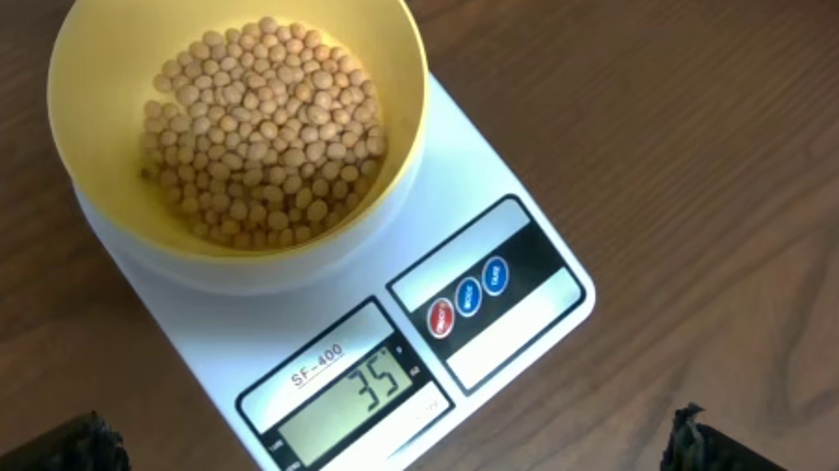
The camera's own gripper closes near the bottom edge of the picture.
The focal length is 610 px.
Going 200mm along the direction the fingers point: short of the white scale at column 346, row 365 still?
no
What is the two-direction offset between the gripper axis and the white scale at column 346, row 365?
left by 0.8in, down by 2.9in
